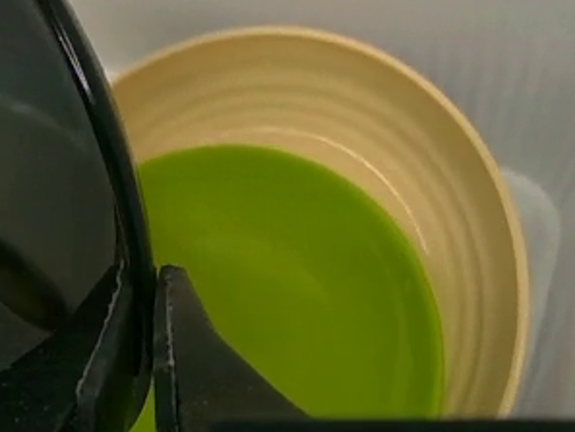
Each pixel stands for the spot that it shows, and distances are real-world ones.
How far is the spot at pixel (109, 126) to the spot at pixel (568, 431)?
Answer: approximately 104 mm
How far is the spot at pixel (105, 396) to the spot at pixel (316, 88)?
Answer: approximately 210 mm
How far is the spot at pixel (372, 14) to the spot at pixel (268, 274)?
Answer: approximately 107 mm
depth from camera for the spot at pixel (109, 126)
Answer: approximately 128 mm
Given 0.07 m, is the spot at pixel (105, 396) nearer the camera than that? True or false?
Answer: false
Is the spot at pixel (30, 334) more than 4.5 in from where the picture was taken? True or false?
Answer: true
